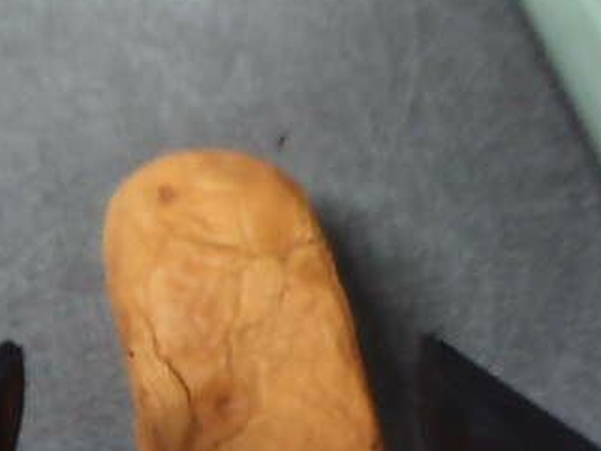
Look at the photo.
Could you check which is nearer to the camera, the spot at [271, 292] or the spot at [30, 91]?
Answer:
the spot at [271, 292]
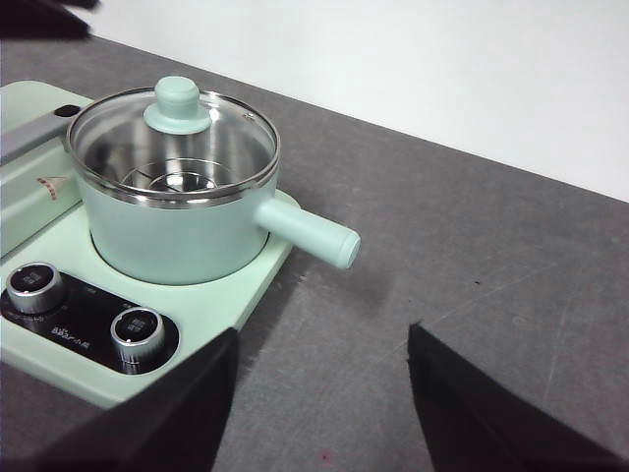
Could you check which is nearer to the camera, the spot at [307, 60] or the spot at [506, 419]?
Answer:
the spot at [506, 419]
